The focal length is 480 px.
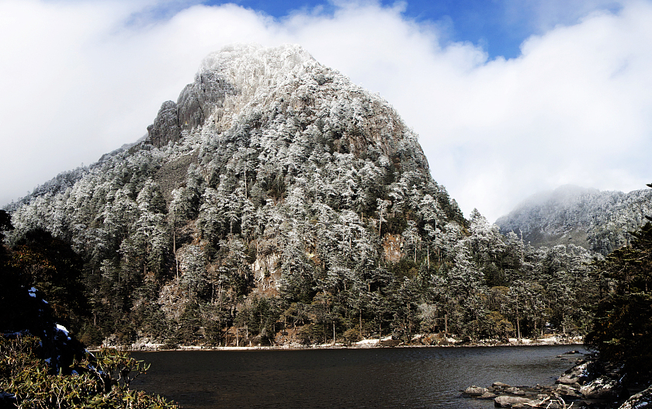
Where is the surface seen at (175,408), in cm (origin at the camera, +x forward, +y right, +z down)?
(1467, -444, 611)

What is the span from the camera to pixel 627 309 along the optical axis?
3624cm

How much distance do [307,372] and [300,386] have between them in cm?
1444

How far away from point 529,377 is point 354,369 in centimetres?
2586

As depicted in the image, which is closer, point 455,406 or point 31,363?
point 31,363

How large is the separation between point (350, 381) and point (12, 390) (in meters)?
46.3

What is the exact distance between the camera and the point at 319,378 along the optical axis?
60483mm

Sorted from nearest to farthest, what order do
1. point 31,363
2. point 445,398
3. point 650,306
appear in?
point 31,363
point 650,306
point 445,398

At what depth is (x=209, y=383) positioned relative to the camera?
5746cm

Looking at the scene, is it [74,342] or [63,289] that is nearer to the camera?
[74,342]

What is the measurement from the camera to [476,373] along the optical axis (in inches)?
2323

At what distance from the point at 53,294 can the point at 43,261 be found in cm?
293

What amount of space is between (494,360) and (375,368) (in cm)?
2089

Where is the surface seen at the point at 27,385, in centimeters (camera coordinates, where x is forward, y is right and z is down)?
(1333, -773, 477)

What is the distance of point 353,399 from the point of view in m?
43.2

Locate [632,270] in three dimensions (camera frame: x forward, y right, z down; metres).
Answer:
(41.74, 28.31, 6.06)

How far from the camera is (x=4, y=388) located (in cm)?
1720

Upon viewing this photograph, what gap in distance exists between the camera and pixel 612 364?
42.8 meters

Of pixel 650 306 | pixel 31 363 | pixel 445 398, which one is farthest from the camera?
pixel 445 398

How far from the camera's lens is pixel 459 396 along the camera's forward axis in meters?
42.4

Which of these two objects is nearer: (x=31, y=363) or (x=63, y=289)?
(x=31, y=363)

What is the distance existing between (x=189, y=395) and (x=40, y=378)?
36.5 m

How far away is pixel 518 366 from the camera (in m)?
65.2
